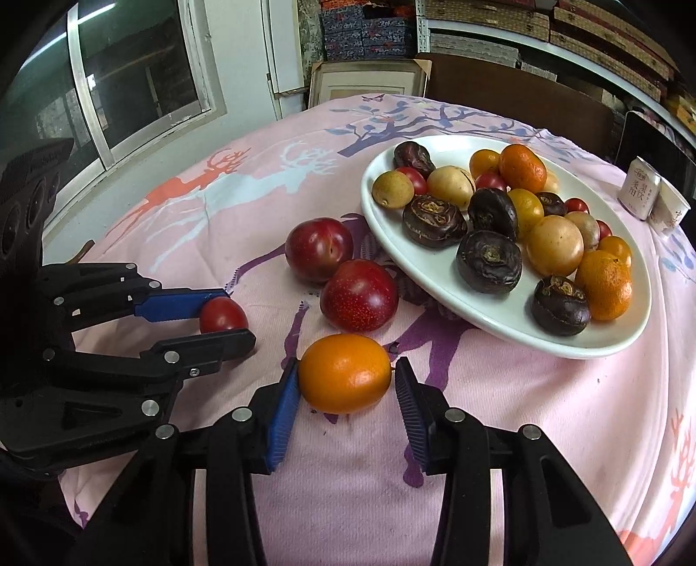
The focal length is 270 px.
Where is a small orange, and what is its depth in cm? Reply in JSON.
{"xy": [344, 372], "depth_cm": 10.0}
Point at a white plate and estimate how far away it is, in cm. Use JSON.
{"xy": [489, 307], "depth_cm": 14.1}
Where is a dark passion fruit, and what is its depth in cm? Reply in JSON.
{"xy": [489, 260], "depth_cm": 13.6}
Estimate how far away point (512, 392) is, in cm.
11.6
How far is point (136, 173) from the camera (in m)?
0.75
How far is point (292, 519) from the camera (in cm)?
8.7
